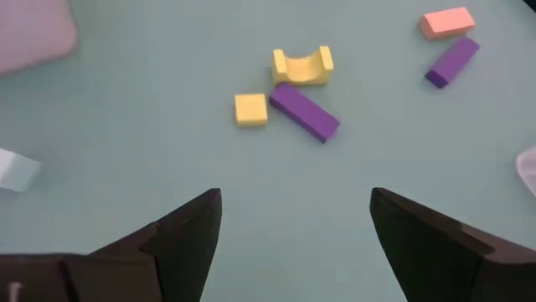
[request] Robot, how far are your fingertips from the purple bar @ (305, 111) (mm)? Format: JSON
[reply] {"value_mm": 180}
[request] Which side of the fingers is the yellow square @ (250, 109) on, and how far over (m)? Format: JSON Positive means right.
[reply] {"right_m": -0.029}
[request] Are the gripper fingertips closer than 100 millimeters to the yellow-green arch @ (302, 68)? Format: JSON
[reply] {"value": false}
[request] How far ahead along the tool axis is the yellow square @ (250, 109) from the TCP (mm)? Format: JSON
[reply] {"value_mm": 175}
